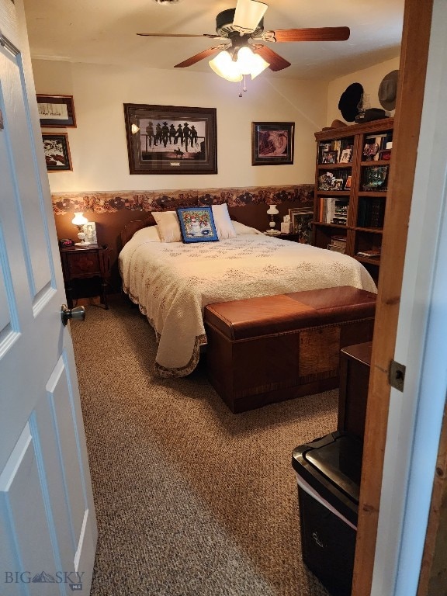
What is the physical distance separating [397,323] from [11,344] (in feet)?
2.37

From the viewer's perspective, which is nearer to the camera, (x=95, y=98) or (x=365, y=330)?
(x=365, y=330)

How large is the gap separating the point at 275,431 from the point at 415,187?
169 centimetres

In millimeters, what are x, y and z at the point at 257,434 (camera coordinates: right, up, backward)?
(183, -739, -2012)

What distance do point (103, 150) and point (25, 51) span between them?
133 inches

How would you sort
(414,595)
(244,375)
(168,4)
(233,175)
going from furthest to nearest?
(233,175)
(168,4)
(244,375)
(414,595)

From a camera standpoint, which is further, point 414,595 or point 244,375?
point 244,375

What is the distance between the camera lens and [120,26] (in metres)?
2.99

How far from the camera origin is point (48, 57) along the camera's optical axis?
3.62 meters

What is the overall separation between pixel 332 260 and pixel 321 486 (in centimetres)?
201

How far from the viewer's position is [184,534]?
1.44 metres

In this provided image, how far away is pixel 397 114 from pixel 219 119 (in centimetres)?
423

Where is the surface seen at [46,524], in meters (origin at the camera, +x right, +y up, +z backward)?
(-0.41, -0.52, -0.85)

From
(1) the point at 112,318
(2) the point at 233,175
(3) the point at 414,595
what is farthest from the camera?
(2) the point at 233,175

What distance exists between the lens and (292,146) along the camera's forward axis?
4.88m

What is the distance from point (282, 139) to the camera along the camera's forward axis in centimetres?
480

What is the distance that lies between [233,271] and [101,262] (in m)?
1.84

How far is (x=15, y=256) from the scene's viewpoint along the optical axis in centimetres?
76

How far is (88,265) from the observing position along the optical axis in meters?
3.85

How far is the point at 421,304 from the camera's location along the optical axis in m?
0.62

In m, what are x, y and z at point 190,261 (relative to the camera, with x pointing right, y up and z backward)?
(-0.26, 0.29, -2.91)

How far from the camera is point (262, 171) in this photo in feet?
15.8

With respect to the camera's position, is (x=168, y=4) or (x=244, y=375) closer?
(x=244, y=375)
